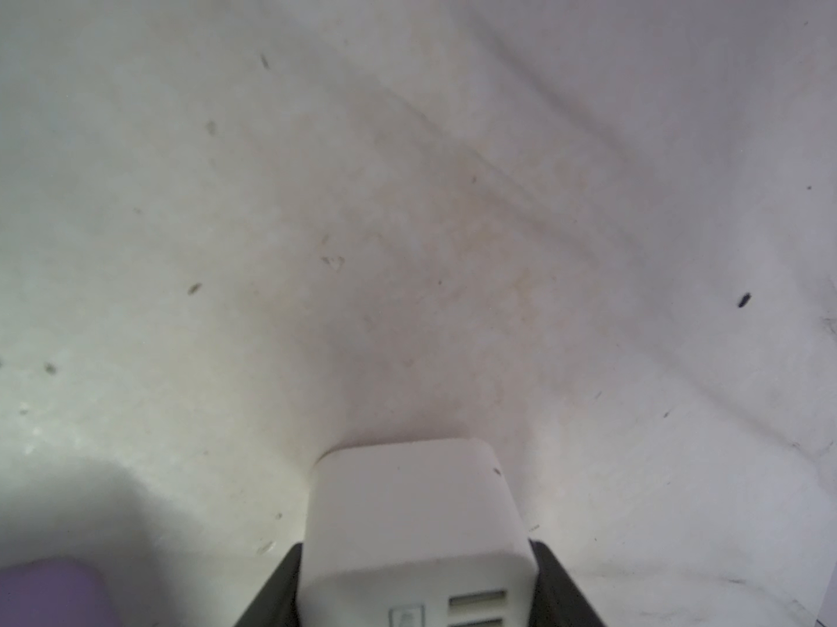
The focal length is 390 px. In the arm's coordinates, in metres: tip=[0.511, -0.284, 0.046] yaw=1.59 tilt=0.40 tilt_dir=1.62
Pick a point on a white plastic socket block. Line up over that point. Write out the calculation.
White plastic socket block: pixel (420, 570)
Where the gripper would land: (423, 564)
Offset right in the image: about -0.007 m
Offset up in the image: about 0.020 m
Image right, in the arm's axes = (cos(yaw), sin(yaw)) = (cos(1.59), sin(1.59)) = (-0.019, 1.000)
Image up, in the arm's axes = (-sin(yaw), cos(yaw)) = (-1.000, -0.019)
Move = offset right * image right + offset up * image up = -0.007 * (-0.019, 1.000) + 0.020 * (-1.000, -0.019) = (-0.020, -0.007) m
Goal = tip + move = (0.511, -0.284) + (-0.020, -0.007) = (0.491, -0.291) m
Distance to move = sqrt((-0.020)^2 + (-0.007)^2) = 0.021 m
Lined up before moving (within 0.02 m)? 0.021 >= 0.02, so no
